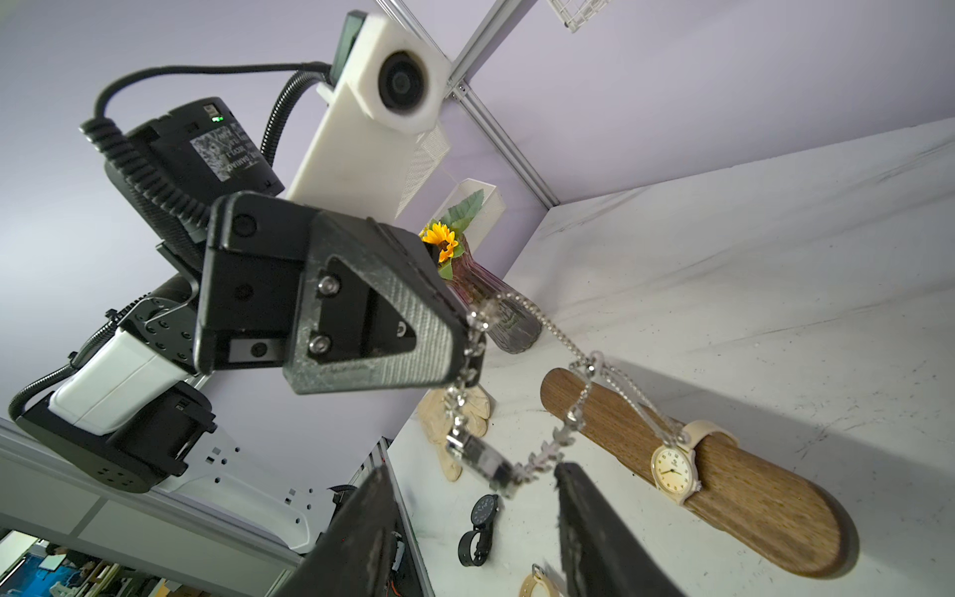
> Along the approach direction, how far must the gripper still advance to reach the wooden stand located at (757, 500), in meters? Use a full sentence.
The remaining forward travel before the fingers are even with the wooden stand located at (757, 500) is 0.069 m.
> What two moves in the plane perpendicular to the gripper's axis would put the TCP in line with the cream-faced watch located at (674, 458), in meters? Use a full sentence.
The alignment correction needed for the cream-faced watch located at (674, 458) in the tool frame is 0.147 m right and 0.123 m down.
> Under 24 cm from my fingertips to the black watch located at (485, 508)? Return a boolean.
false
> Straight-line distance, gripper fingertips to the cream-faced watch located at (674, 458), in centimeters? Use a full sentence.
Measured at the fingertips, my distance to the cream-faced watch located at (674, 458) is 22.0 cm.
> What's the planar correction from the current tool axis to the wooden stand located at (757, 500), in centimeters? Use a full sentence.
The alignment correction needed for the wooden stand located at (757, 500) in the gripper's own frame is 17.5 cm right and 11.1 cm down.
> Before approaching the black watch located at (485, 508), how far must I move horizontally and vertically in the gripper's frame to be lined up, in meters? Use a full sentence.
Aligning the claw with the black watch located at (485, 508) in gripper coordinates takes 0.016 m right and 0.348 m down.
